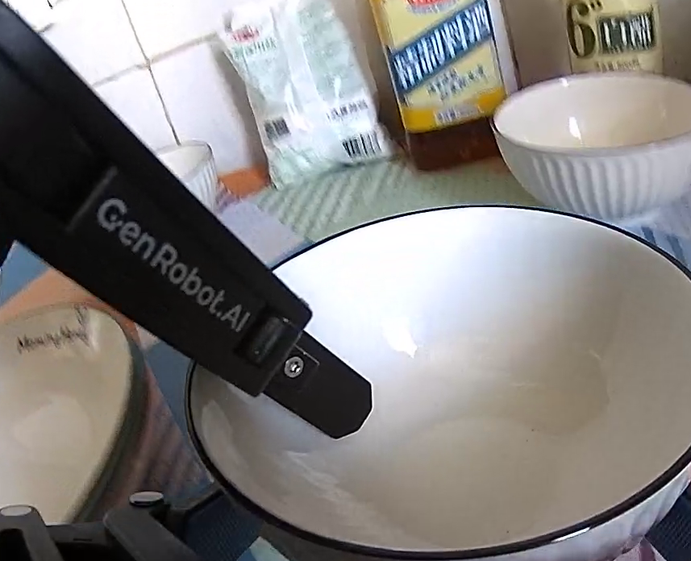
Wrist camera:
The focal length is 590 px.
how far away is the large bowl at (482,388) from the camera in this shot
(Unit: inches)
6.0 inches
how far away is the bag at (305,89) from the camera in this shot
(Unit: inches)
16.5 inches
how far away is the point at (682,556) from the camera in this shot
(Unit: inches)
3.4 inches
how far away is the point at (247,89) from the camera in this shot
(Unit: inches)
17.3 inches
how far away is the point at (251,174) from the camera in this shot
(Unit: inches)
20.5 inches
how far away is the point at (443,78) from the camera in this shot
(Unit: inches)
14.5 inches
